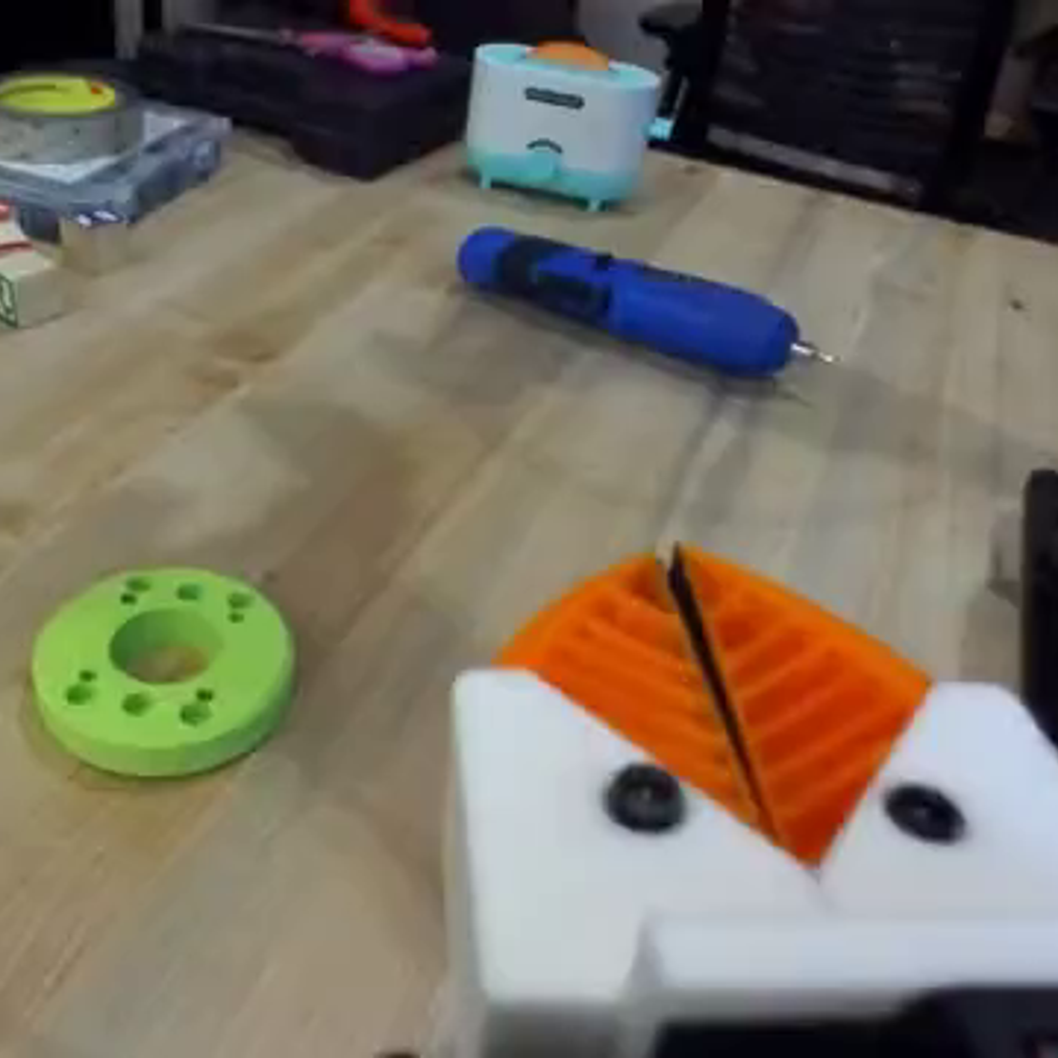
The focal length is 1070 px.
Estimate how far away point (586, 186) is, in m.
0.782
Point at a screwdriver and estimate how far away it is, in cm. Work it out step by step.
Pixel: (703, 321)
Edge pixels: (459, 250), (831, 360)
Size in the image = √((831 - 459)² + (360 - 250)²) = 388 px
Real size ≈ 23.3 cm
Distance = focal length × real size / size in the image = 1070 × 23.3 / 388 = 64.3 cm
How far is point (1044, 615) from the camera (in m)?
0.437
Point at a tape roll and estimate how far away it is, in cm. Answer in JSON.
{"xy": [45, 116], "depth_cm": 66.5}
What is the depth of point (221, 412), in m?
0.530
